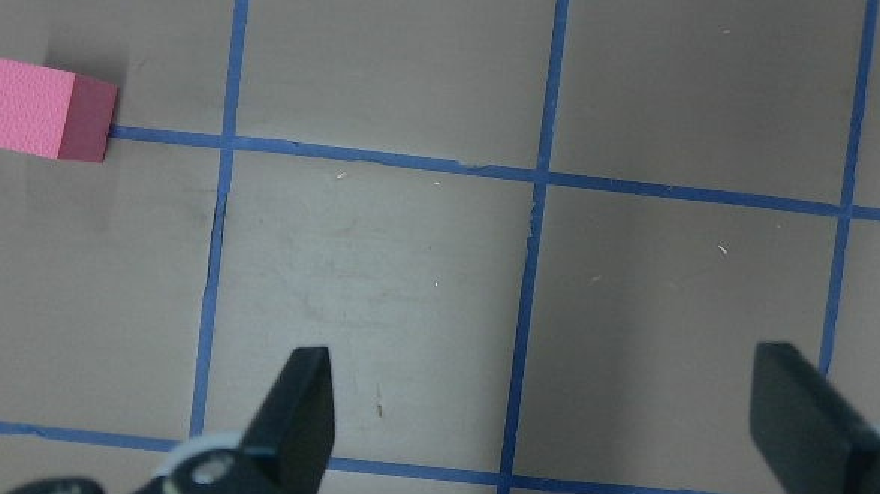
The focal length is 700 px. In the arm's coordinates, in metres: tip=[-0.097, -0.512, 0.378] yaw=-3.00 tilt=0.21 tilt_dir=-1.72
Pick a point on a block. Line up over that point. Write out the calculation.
Block: at (54, 110)
Going straight down, the gripper lands at: (489, 237)
Gap right in the image ≈ -0.291 m
Gap up in the image ≈ 0.095 m
Image right, in the arm's axes = (cos(yaw), sin(yaw)) = (cos(-3.00), sin(-3.00)) = (-0.990, -0.141)
Image up, in the arm's axes = (-sin(yaw), cos(yaw)) = (0.141, -0.990)
Move = gap right × image right + gap up × image up = -0.291 × (-0.990, -0.141) + 0.095 × (0.141, -0.990) = (0.301, -0.053) m
Goal = tip + move = (-0.097, -0.512) + (0.301, -0.053) = (0.204, -0.565) m
Distance to move = √(0.301² + (-0.053)²) = 0.306 m
Lined up before the move (within 0.02 m)? 0.306 ≥ 0.02, so no
